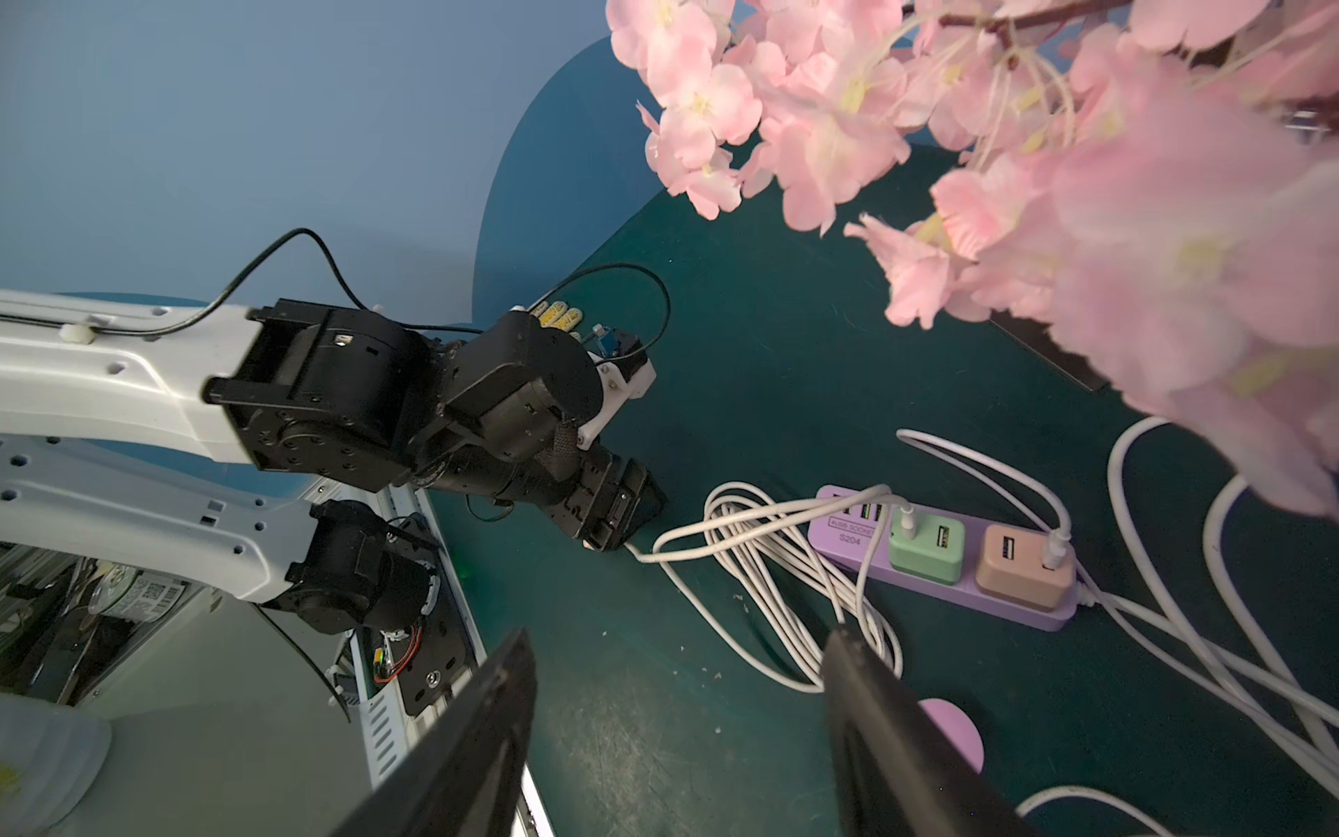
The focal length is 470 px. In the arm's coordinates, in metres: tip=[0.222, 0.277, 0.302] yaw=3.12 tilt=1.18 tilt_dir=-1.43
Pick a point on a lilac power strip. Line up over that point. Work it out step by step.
Lilac power strip: at (849, 535)
Going straight down, the gripper lands at: (838, 762)
Offset right in the image ~ 0.037 m
Offset up in the image ~ 0.127 m
Image right, in the arm's axes = (cos(yaw), sin(yaw)) = (cos(3.12), sin(3.12)) = (-1.000, 0.022)
Image up, in the arm's axes = (-sin(yaw), cos(yaw)) = (-0.022, -1.000)
Move = offset right * image right + offset up * image up = 0.037 * (-1.000, 0.022) + 0.127 * (-0.022, -1.000) = (-0.040, -0.126) m
New position = tip + move = (0.222, 0.277) + (-0.040, -0.126) = (0.182, 0.151) m
Distance to move = sqrt((-0.040)**2 + (-0.126)**2) = 0.132 m
Lined up before moving (within 0.02 m)? 0.132 >= 0.02, so no
